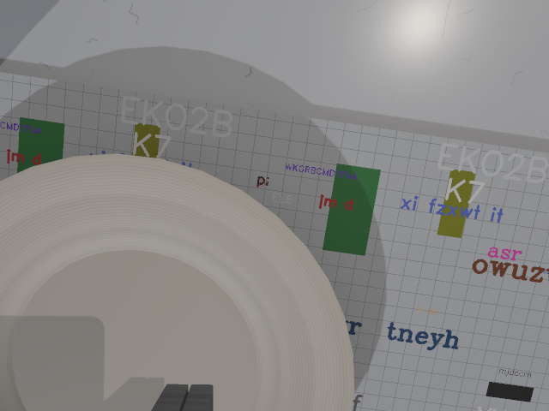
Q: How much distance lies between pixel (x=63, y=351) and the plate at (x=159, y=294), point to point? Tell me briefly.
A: approx 6.1cm
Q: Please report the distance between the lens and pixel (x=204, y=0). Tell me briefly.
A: 18.1cm or so.
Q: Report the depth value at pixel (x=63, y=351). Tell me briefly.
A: Approximately 20.0cm.
